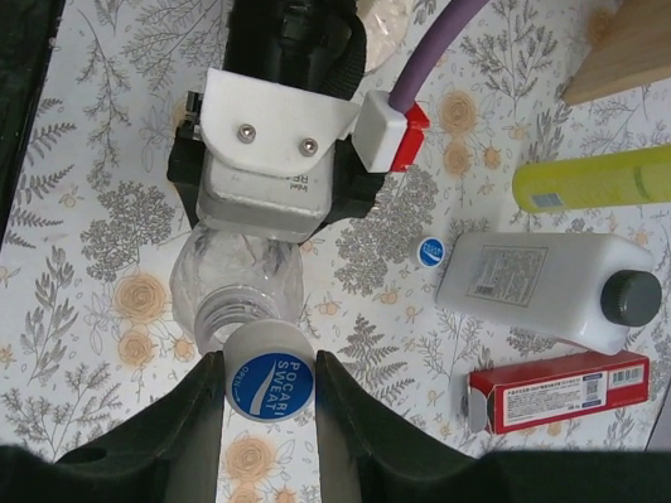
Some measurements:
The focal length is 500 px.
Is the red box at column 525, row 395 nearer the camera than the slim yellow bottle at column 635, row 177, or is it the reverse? The slim yellow bottle.
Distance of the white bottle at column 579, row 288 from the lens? ~12.7 in.
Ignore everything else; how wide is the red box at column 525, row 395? ~2.3 in.
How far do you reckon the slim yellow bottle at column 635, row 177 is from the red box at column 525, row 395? ~8.3 in.
